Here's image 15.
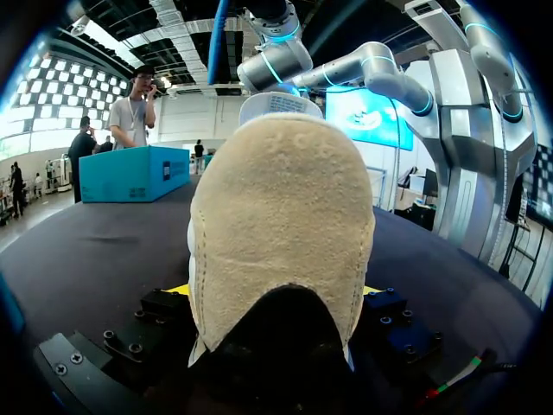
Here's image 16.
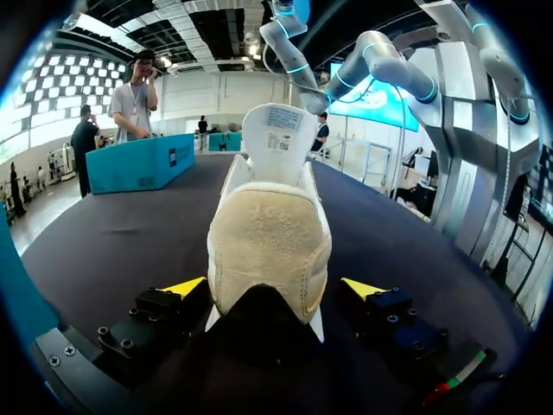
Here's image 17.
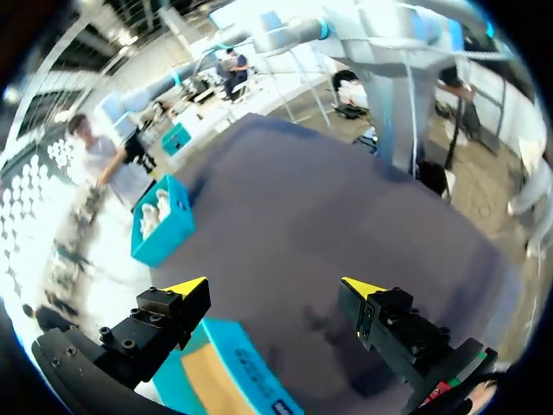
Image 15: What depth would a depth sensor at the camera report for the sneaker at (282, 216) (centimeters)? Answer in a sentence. In camera coordinates, the sneaker at (282, 216) has a depth of 5.7 centimeters.
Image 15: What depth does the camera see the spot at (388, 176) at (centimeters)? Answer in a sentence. Relative to the camera, the spot at (388, 176) sits at a depth of 280.4 centimeters.
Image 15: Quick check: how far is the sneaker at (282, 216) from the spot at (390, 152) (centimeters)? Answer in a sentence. Measured in 3D, the distance from the sneaker at (282, 216) to the spot at (390, 152) is 350.7 centimeters.
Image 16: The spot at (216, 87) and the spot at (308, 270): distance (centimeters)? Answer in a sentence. The vector from the spot at (216, 87) to the spot at (308, 270) has a length of 722.2 centimeters.
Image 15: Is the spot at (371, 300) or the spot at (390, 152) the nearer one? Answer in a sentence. In the comparison between the spot at (371, 300) and the spot at (390, 152), the closer to the camera is the spot at (371, 300).
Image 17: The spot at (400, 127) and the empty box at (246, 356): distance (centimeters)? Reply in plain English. Straight-line distance, the spot at (400, 127) to the empty box at (246, 356): 97.0 centimeters.
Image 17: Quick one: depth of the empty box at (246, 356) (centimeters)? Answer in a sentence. From the look of it, the empty box at (246, 356) is 30.8 centimeters from the camera.
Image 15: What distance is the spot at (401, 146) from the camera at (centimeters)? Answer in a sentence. The distance from the camera to the spot at (401, 146) comes out to 151.2 centimeters.
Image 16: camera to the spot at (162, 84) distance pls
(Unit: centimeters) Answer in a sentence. The estimated depth of the spot at (162, 84) from the camera is 465.8 centimeters.
